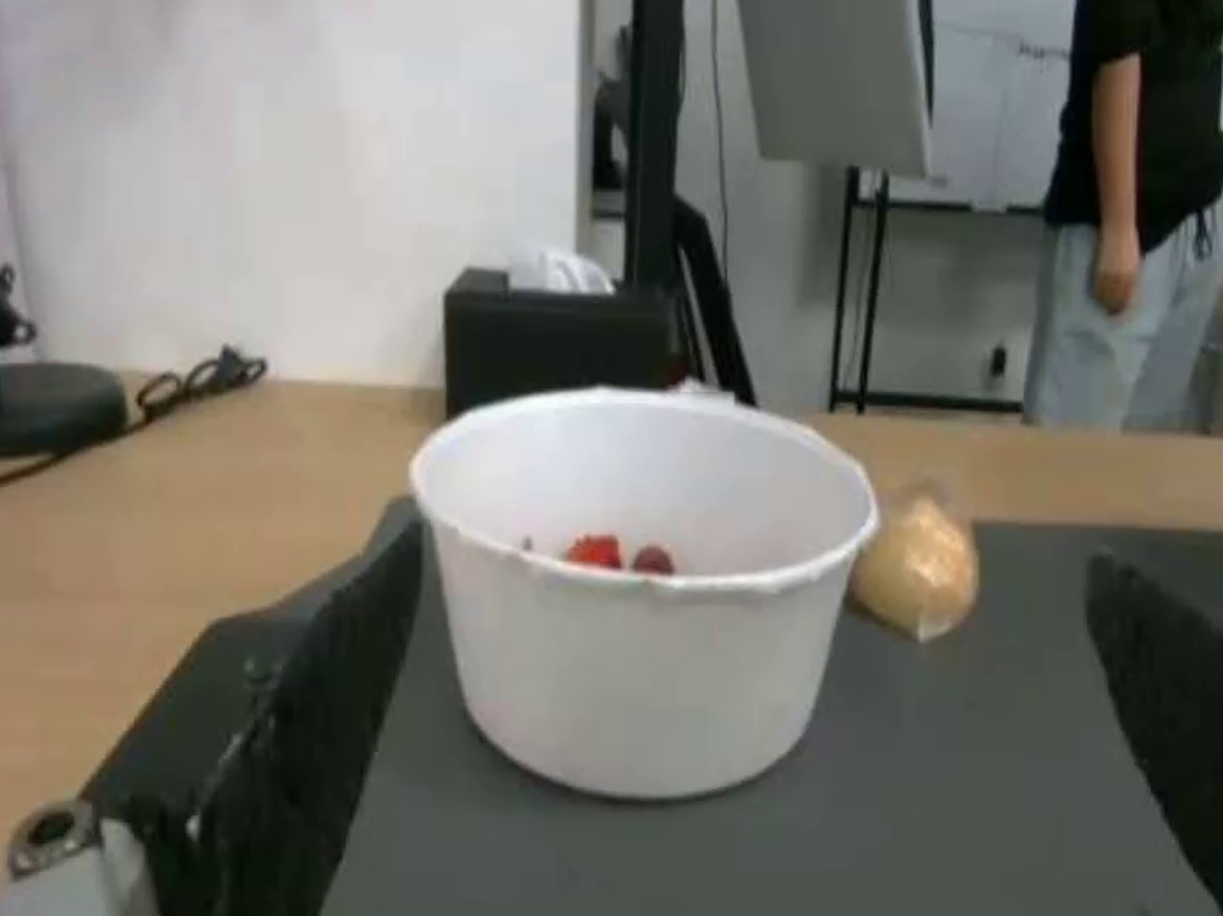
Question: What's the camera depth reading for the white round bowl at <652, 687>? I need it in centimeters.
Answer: 36.6 cm

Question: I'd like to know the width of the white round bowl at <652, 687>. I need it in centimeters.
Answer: 18.2 cm

